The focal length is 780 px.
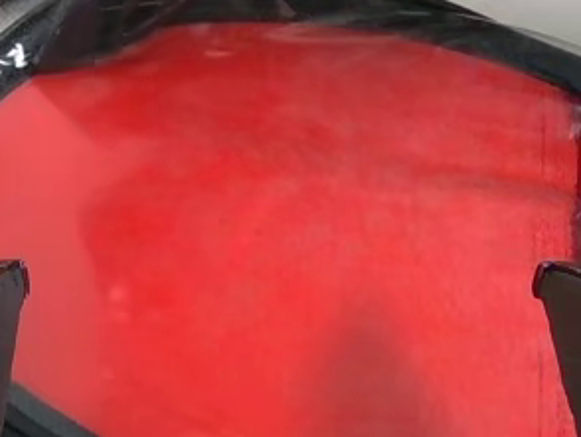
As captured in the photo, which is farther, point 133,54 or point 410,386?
point 133,54

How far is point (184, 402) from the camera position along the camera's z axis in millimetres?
136

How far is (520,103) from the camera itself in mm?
209

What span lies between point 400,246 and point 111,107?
0.260 ft

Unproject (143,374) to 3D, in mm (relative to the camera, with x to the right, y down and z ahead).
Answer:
(-27, 29, 139)

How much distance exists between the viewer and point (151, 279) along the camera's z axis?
0.156 m

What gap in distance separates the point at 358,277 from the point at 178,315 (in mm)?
38

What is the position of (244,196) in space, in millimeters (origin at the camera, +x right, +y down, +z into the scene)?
(-11, -5, 177)

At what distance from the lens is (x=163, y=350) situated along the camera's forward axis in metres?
0.144

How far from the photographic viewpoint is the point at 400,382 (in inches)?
5.59

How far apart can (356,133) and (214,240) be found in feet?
0.170

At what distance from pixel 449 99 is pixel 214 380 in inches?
4.20

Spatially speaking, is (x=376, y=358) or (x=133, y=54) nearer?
(x=376, y=358)

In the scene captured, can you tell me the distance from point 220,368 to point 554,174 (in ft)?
0.321

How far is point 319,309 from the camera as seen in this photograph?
0.505 feet

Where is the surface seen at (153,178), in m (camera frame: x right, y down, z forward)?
(-0.032, -0.009, 0.178)

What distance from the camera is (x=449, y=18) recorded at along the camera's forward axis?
0.230m

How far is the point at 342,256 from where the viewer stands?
0.166 metres

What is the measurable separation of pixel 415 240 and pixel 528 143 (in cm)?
4.8

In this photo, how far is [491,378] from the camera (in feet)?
0.473
